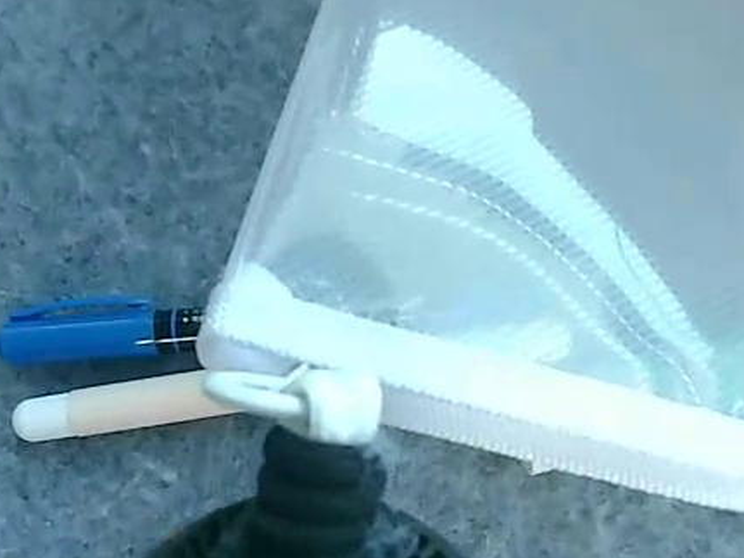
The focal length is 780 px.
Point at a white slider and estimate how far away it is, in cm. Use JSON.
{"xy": [340, 406], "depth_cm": 11.5}
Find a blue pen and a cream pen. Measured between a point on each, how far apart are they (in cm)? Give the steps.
Blue pen: pixel (94, 329), depth ≈ 19.4 cm
Cream pen: pixel (121, 413), depth ≈ 19.4 cm
Gap in the image plane ≈ 2.2 cm
Depth gap = 19.4 - 19.4 = 0.0 cm
Straight-line distance = √(gap in the image plane² + depth gap²) = √(2.2² + 0.0²) = 2.2 cm
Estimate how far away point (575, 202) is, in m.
0.20
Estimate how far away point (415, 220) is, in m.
0.19
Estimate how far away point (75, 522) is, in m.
0.20
